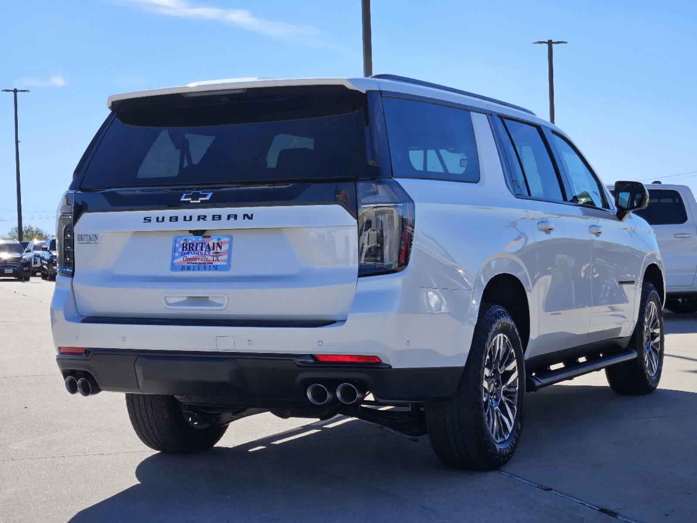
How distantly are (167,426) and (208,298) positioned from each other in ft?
4.33

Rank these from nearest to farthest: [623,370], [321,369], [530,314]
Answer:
[321,369] < [530,314] < [623,370]

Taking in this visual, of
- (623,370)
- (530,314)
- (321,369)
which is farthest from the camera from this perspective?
(623,370)

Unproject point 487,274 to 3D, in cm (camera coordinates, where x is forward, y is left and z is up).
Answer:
(506, -70, -6)

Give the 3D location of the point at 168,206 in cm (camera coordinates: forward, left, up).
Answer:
(476, 86, 26)

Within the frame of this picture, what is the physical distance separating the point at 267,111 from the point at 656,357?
14.9 ft

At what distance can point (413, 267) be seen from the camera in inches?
177

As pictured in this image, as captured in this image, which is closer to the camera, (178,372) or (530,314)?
(178,372)

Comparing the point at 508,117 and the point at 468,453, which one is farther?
the point at 508,117

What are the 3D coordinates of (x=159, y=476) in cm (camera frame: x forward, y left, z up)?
(535, 101, -115)

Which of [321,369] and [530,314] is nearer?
[321,369]

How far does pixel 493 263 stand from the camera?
16.9 ft

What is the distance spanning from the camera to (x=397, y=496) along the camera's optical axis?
4.81 meters

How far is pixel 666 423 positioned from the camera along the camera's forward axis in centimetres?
660

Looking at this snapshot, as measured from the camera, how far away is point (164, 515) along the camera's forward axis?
4574mm

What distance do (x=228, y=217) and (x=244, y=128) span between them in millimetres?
484

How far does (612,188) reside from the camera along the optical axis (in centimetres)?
1424

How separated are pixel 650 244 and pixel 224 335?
14.8ft

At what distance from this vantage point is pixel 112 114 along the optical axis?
528 centimetres

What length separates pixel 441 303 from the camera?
465cm

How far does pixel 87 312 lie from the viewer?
16.3 ft

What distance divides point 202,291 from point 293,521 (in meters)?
1.12

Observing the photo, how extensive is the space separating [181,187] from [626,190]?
156 inches
